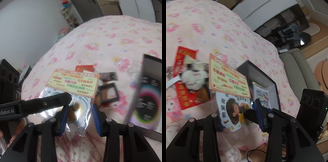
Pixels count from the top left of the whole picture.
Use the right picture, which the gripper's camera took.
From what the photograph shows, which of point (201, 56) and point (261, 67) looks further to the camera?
point (261, 67)

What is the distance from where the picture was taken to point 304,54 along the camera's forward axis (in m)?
1.204

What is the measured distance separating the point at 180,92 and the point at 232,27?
0.681 metres

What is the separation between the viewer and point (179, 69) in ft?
0.564

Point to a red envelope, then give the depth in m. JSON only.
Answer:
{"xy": [184, 99], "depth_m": 0.164}

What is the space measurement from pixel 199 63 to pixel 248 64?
0.763 ft

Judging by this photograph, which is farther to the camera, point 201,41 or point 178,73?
point 201,41

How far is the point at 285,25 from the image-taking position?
1.403 metres

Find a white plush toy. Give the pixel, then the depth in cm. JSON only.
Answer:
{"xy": [195, 78], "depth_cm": 19.1}

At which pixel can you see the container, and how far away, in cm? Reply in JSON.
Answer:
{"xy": [267, 80], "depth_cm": 49.1}

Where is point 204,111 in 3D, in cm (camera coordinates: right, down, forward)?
(-13.7, 10.1, 20.4)

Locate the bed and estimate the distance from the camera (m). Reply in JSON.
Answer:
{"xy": [212, 27], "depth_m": 0.382}

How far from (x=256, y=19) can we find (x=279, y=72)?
141.6 centimetres

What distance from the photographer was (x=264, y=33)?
167.7 cm

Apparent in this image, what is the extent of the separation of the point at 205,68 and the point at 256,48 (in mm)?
666

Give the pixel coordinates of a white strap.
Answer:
[168,86]

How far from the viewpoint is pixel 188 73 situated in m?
0.172

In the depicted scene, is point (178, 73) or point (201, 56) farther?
point (201, 56)

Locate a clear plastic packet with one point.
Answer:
[230, 77]

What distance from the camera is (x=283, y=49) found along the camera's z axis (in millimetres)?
1378

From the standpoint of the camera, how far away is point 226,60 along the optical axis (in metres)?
0.378

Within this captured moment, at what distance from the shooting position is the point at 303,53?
1.227 metres

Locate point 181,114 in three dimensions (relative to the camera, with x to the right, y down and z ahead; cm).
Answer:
(-18.3, 9.5, 14.1)
